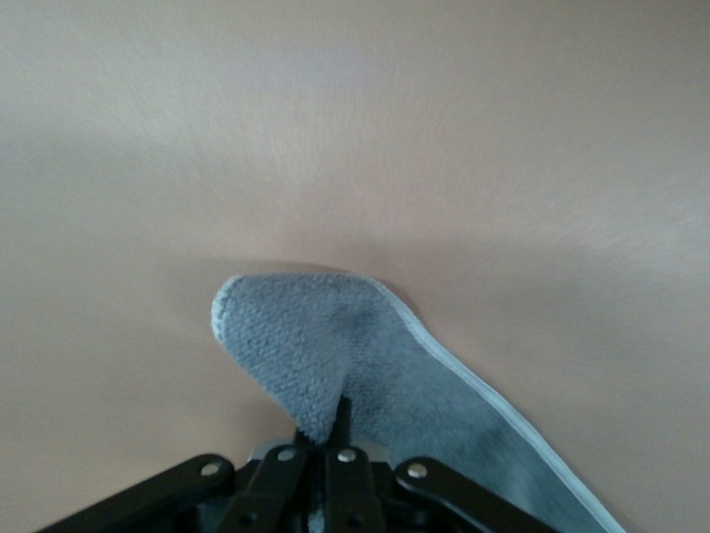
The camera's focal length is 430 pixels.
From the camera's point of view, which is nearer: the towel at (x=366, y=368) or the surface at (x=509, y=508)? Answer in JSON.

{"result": "surface at (x=509, y=508)"}

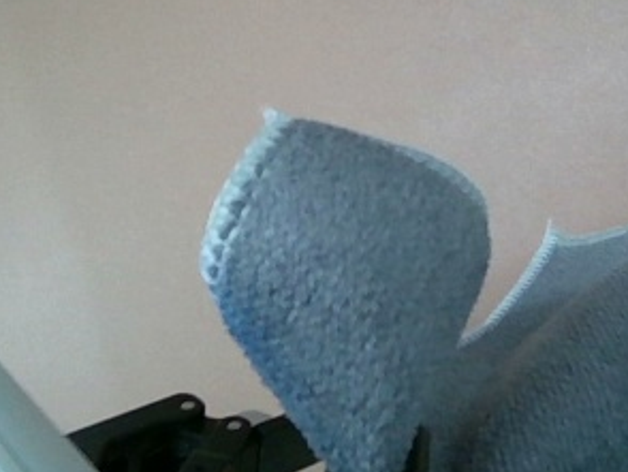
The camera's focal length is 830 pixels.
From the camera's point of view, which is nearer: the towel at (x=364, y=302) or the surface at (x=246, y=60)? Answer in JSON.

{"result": "towel at (x=364, y=302)"}

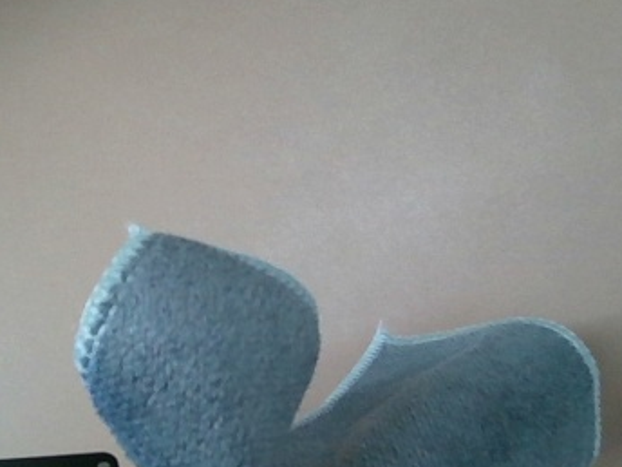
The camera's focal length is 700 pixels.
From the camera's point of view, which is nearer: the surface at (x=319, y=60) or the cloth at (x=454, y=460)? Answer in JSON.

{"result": "cloth at (x=454, y=460)"}

